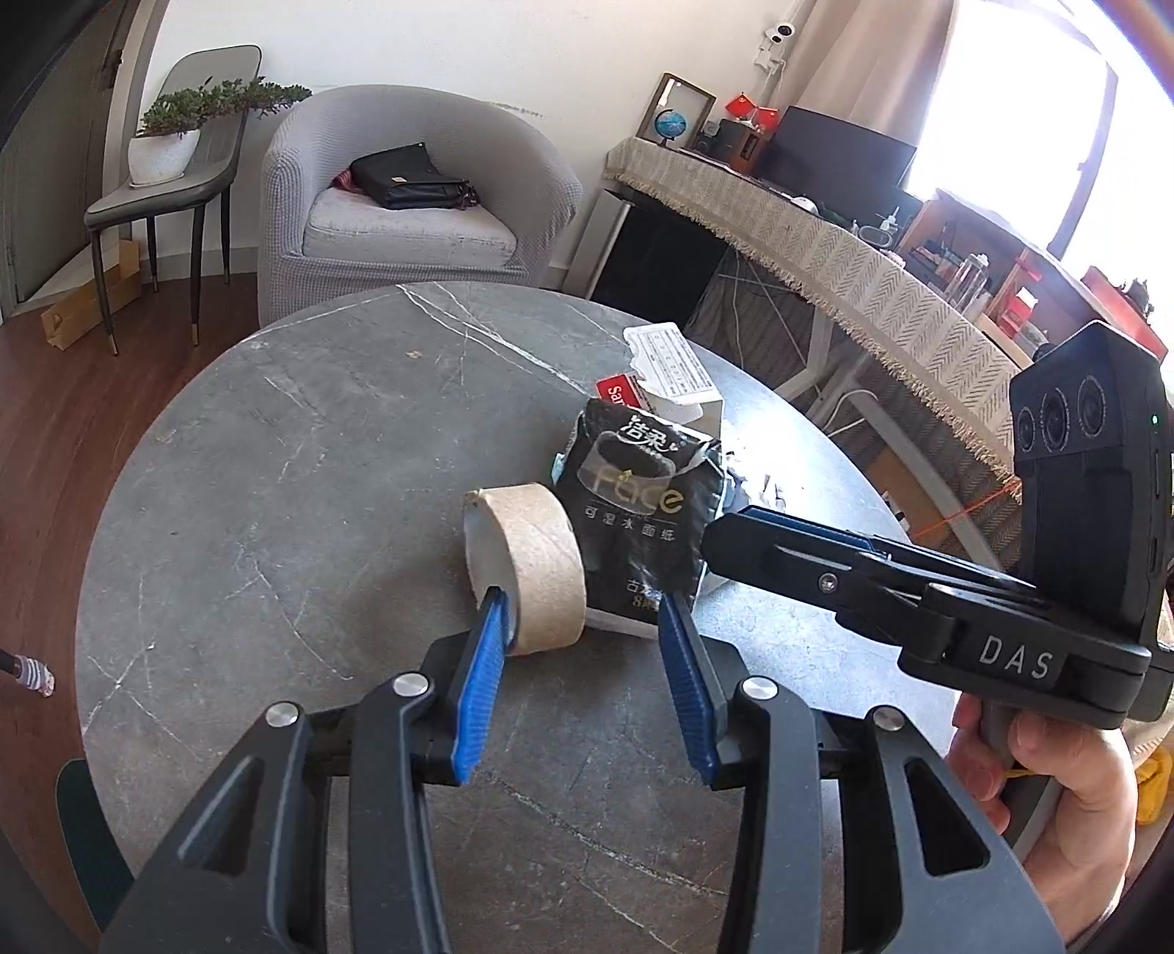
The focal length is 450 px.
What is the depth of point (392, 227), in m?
0.762
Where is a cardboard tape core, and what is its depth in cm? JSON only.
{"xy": [530, 567], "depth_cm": 12.1}
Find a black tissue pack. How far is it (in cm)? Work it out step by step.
Position in the image: (639, 529)
Edge pixels: (603, 611), (655, 417)
Span in the image = √((655 - 603)² + (611 - 417)²) = 201 px
Actual span ≈ 6.8 cm
Depth = focal length · actual span / span in the image = 450 · 6.8 / 201 = 15.2 cm
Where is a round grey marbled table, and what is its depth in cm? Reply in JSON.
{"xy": [279, 470], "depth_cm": 14.9}
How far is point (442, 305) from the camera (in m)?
0.274
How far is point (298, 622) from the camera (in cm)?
11.7
